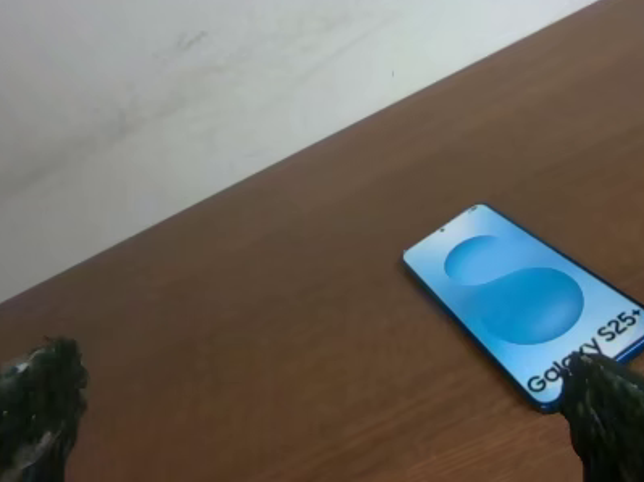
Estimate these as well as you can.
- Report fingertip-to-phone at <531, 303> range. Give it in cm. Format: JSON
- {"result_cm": 23.1}
